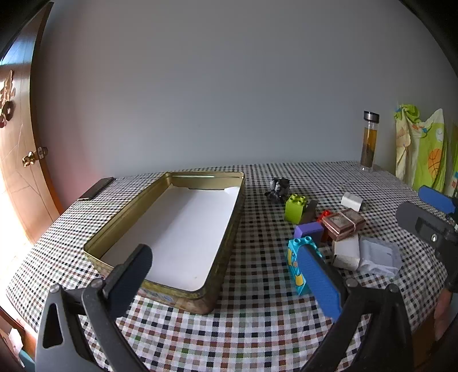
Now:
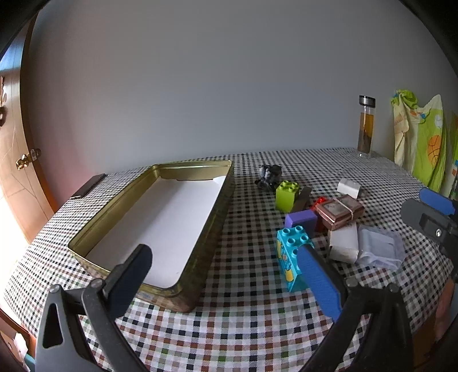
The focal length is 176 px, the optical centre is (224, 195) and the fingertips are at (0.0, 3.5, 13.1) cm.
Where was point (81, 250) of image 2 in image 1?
[96, 253]
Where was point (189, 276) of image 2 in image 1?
[211, 281]
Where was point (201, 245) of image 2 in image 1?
[221, 252]
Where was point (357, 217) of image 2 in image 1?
[359, 229]
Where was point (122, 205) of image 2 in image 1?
[136, 210]
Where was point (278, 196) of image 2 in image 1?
[287, 208]
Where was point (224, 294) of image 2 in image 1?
[240, 297]
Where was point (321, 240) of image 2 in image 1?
[326, 249]
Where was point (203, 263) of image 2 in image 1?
[221, 269]
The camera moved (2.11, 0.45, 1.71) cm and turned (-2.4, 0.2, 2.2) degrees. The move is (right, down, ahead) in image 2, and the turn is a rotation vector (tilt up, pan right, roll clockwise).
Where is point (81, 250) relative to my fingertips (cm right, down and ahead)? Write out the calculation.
Same point in image 1: (96, 253)
Lens distortion: too large to triangulate
Depth ≈ 18.9 cm
Right of the camera ≈ -21.7 cm
Down from the camera ≈ 8.3 cm
From the fingertips = (right, down, depth) - fingertips = (-21.7, 8.3, 18.9) - (0.0, 3.5, 13.1) = (-21.7, 4.8, 5.8) cm
Between the fingers? no
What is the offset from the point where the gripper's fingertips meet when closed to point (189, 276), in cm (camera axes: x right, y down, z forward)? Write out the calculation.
Same point in image 1: (211, 281)
Lens distortion: too large to triangulate
Depth ≈ 13.6 cm
Right of the camera ≈ -3.0 cm
Down from the camera ≈ 6.9 cm
From the fingertips = (right, down, depth) - fingertips = (-3.0, 6.9, 13.6) - (0.0, 3.5, 13.1) = (-3.0, 3.4, 0.5) cm
Between the fingers? no
